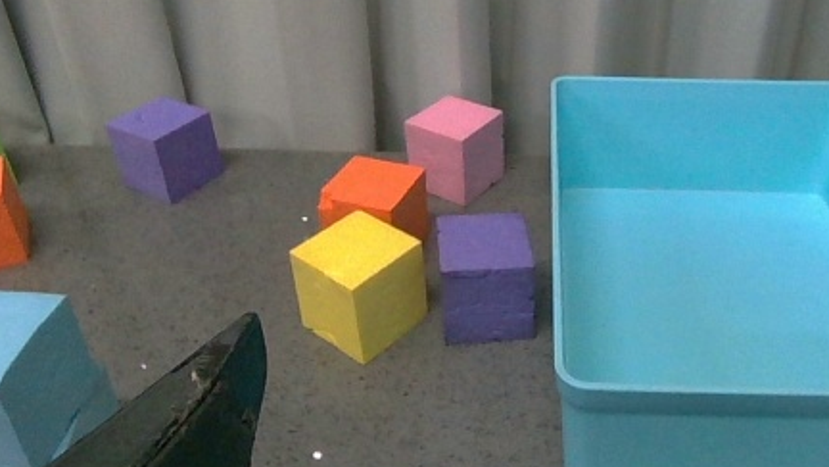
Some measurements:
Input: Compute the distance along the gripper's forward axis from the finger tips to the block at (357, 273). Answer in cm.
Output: Estimated 28.4cm.
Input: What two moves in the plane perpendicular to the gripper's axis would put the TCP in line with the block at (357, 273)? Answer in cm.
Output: Move the gripper 9.4cm left and 21.4cm down.
